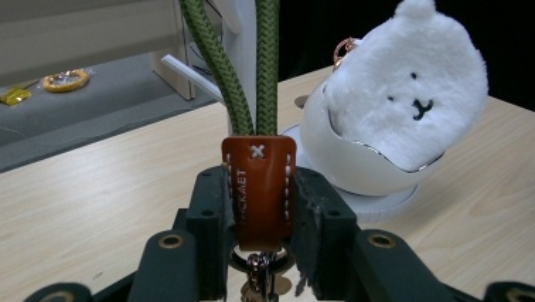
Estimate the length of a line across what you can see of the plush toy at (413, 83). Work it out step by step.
Physical span ≈ 12.4 cm
Edges: (365, 142), (462, 26)
Span in pixels = √((462 - 365)² + (142 - 26)²) = 151 px
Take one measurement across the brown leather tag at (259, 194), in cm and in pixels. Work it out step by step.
Physical span ≈ 3.6 cm
Edges: (259, 136), (259, 250)
Span in pixels = 250 - 136 = 114 px
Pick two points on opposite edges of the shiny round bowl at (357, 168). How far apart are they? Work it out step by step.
Physical span ≈ 11.5 cm
Edges: (303, 117), (412, 185)
Span in pixels = √((412 - 303)² + (185 - 117)²) = 128 px
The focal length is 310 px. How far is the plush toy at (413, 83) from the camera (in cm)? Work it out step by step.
Depth = focal length × physical span / span in pixels = 310 × 12.4 / 151 = 25.5 cm
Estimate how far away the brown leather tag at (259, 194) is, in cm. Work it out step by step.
Depth = focal length × physical span / span in pixels = 310 × 3.6 / 114 = 9.8 cm
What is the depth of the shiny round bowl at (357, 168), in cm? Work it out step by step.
Depth = focal length × physical span / span in pixels = 310 × 11.5 / 128 = 27.9 cm
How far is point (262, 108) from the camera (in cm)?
10.3
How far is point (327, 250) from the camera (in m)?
0.077
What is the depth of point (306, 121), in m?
0.297
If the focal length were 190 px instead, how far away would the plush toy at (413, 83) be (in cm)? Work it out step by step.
Depth = focal length × physical span / span in pixels = 190 × 12.4 / 151 = 15.6 cm
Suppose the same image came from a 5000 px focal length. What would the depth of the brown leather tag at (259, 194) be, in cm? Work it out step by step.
Depth = focal length × physical span / span in pixels = 5000 × 3.6 / 114 = 157.9 cm
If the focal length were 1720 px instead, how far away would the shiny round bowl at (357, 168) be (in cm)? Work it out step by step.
Depth = focal length × physical span / span in pixels = 1720 × 11.5 / 128 = 154.5 cm
